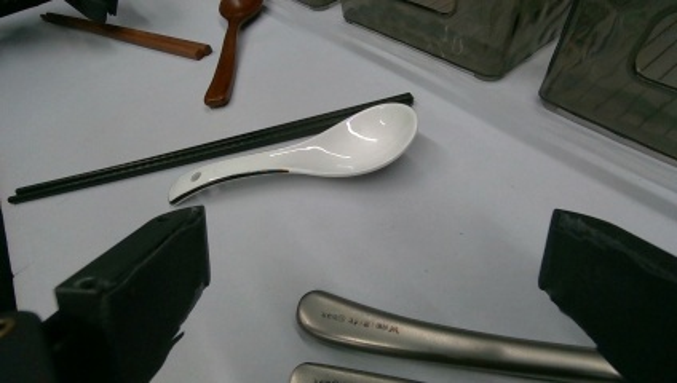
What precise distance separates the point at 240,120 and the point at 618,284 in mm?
204

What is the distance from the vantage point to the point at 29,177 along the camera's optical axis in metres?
0.214

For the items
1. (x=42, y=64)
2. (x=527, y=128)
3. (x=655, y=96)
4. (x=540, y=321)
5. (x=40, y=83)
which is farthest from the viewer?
(x=42, y=64)

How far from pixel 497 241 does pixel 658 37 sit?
0.338 ft

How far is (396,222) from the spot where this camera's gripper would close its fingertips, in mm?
49

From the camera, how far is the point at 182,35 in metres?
0.311

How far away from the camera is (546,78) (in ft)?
0.600

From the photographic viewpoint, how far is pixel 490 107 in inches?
7.74

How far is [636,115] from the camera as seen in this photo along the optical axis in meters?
0.159

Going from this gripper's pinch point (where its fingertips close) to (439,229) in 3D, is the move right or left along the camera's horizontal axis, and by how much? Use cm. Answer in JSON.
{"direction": "right", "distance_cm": 3.6}

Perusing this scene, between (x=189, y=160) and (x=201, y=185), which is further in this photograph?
(x=189, y=160)

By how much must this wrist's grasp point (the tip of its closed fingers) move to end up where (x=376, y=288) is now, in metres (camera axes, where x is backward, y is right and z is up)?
(-0.027, 0.007, -0.030)

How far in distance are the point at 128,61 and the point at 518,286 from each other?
33.2 centimetres

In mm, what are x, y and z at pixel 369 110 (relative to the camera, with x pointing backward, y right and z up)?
(-180, 17, 43)

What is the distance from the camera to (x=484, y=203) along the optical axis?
15.7 centimetres

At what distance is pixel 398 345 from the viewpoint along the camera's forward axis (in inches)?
4.75

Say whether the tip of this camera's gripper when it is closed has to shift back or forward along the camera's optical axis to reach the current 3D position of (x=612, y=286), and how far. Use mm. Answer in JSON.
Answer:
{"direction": "back", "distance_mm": 43}

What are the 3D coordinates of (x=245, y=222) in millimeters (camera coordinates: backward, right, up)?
(-169, -45, -14)

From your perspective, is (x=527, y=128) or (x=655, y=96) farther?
(x=527, y=128)

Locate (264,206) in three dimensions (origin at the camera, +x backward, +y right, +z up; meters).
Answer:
(-0.174, -0.037, -0.007)

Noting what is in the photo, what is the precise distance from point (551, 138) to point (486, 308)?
101mm

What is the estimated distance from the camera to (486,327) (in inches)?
4.90

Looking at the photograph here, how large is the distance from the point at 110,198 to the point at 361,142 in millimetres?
143

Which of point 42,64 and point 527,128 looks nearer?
point 527,128

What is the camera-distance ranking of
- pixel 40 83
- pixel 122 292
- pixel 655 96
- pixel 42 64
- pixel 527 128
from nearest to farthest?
pixel 122 292 < pixel 655 96 < pixel 527 128 < pixel 40 83 < pixel 42 64

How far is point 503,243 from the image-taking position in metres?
0.144

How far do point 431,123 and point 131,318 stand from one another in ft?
0.570
